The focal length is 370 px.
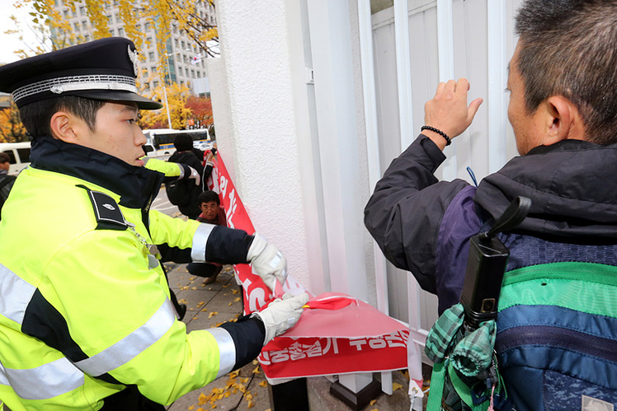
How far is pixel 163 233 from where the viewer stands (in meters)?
2.00

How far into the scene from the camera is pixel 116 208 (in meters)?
1.29

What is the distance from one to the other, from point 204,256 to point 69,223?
0.94 meters

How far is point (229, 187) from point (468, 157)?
1662 millimetres

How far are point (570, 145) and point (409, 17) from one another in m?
1.62

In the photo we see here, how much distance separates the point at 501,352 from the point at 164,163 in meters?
4.45

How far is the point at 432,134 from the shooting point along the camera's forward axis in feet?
4.13

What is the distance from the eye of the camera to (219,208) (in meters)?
5.30

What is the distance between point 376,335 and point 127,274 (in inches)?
44.1

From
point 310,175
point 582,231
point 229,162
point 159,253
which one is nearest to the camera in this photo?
point 582,231

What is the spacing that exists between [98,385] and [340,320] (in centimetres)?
102

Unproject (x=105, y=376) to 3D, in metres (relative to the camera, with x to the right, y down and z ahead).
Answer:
(-0.64, 0.54, 1.22)

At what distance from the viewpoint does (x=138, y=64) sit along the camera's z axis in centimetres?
182

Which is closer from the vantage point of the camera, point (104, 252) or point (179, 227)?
point (104, 252)

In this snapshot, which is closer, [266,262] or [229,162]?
[266,262]

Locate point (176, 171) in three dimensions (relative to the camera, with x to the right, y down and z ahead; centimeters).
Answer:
(-157, -41, 451)

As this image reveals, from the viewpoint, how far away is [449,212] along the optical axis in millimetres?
919

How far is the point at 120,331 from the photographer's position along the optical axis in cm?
112

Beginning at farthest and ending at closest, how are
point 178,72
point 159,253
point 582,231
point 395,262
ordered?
point 178,72
point 159,253
point 395,262
point 582,231

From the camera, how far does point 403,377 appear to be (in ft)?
8.13

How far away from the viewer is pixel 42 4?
6411 mm

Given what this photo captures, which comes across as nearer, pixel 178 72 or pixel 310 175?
pixel 310 175

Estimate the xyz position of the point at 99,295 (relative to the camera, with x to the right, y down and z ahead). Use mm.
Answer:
(-594, 257, 1099)
